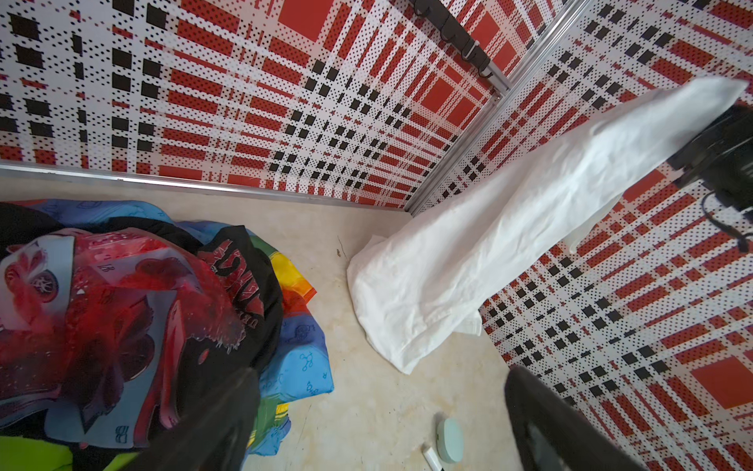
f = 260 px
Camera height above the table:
40.6 cm.
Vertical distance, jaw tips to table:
32.2 cm.
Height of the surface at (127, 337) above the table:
14.7 cm.
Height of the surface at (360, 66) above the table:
30.3 cm.
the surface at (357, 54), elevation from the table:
31.8 cm.
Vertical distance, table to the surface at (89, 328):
14.0 cm.
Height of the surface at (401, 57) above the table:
35.6 cm.
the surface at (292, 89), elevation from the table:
21.1 cm.
